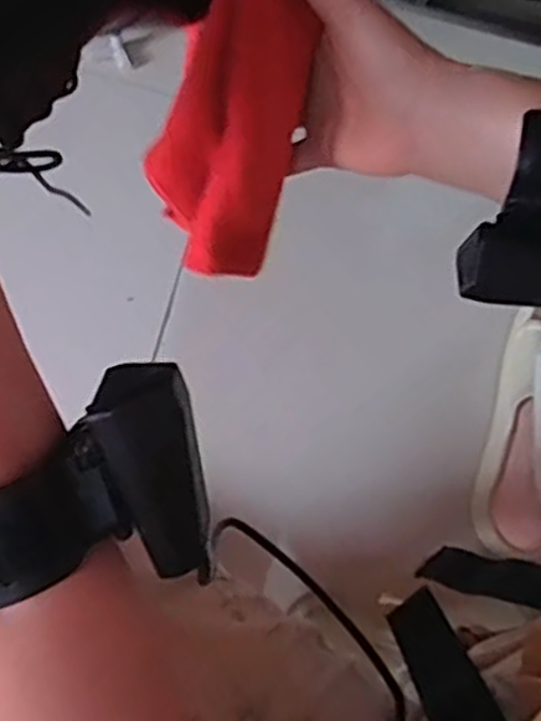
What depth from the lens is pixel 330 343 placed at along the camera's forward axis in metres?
0.83

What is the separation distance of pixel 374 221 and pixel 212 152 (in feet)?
1.30

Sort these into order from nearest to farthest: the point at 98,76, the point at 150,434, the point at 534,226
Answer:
the point at 150,434
the point at 534,226
the point at 98,76

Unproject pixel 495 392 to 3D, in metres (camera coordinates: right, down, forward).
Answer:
(0.213, 0.026, 0.817)

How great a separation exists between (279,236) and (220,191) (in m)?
0.40

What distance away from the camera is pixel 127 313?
0.78 metres

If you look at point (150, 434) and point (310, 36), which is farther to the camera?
point (310, 36)

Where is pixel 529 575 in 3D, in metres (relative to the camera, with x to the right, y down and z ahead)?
(0.149, 0.121, 0.515)

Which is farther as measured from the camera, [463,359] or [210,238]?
[463,359]

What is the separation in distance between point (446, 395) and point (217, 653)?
1.655 feet

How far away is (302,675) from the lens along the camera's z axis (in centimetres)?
42.2

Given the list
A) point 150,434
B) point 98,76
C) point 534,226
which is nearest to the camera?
point 150,434

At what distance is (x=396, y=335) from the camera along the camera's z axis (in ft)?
2.69

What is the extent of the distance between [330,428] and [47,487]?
586 millimetres

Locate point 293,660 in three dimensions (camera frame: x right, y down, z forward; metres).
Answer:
(0.009, 0.142, 0.419)

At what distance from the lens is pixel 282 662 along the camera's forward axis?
0.41m

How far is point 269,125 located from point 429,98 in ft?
0.26

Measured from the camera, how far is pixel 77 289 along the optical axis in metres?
0.77

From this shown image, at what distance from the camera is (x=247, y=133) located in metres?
0.40

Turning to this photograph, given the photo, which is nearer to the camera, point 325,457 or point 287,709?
point 287,709

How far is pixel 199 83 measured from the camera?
1.286ft

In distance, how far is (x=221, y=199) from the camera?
1.324ft

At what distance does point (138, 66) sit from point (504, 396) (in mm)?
483
